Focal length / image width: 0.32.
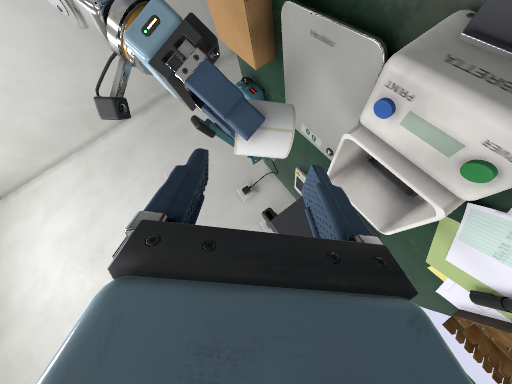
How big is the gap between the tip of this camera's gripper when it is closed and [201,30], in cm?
16.0

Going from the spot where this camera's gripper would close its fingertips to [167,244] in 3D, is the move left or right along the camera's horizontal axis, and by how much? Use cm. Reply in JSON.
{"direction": "left", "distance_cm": 3.0}

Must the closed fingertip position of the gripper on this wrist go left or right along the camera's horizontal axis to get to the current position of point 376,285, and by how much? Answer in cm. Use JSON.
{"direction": "right", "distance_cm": 3.6}

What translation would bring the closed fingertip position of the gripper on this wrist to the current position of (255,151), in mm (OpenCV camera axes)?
(-3, -29, 54)

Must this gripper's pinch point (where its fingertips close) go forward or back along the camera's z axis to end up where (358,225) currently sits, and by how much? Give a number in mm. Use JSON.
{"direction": "back", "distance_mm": 58}

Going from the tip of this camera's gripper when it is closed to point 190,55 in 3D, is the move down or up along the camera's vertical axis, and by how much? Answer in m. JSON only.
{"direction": "up", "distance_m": 0.102}

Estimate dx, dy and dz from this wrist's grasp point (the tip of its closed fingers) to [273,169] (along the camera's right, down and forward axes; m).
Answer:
(0.086, -0.097, 0.774)

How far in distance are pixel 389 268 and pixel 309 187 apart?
3.37 inches

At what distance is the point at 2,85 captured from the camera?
0.942 metres

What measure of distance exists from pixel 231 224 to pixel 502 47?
0.930 metres

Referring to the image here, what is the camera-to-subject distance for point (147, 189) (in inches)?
44.50

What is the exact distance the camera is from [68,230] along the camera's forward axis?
1120 millimetres

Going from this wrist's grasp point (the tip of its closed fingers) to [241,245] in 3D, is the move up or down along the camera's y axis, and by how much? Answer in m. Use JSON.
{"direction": "down", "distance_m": 0.035}

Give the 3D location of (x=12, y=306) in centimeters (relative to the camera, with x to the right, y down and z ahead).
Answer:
(-132.8, 62.5, 100.1)

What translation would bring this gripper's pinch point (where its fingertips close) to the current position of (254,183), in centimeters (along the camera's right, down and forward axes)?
(-1.0, -3.1, 86.9)

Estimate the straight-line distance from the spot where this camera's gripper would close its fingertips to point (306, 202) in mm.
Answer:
46

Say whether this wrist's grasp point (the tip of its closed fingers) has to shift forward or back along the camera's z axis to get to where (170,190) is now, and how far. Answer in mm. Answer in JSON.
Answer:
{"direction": "back", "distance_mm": 59}

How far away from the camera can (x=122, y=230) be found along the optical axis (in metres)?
1.056

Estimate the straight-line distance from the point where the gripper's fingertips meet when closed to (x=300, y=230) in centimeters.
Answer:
15.6

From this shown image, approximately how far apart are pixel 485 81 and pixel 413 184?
0.074m
